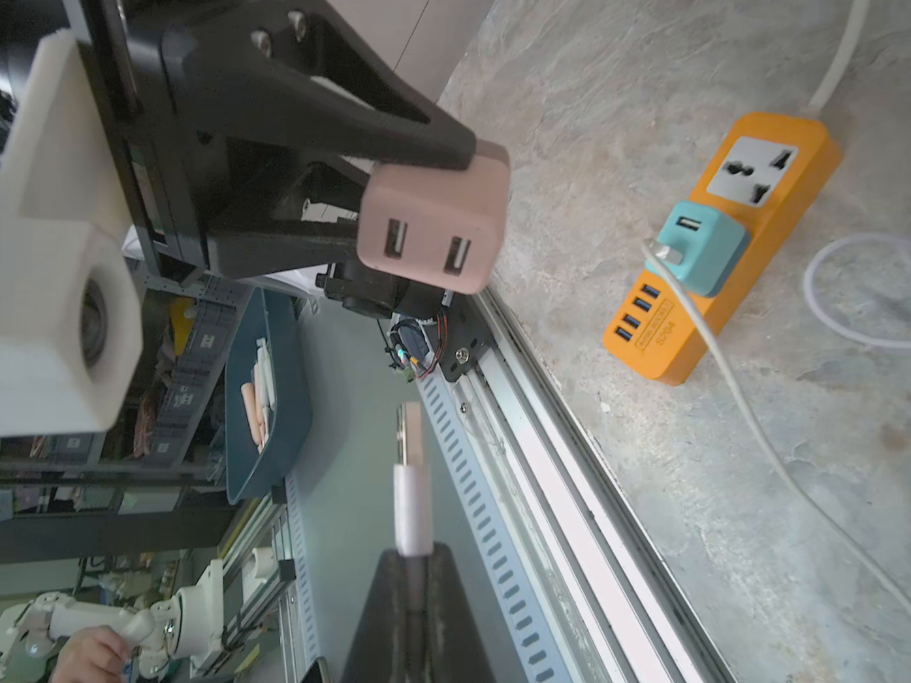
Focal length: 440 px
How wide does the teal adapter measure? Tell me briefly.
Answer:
Measured across, the teal adapter comes to 4.6 centimeters.
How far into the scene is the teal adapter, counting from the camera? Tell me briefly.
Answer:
In this image, the depth of the teal adapter is roughly 23.3 centimeters.
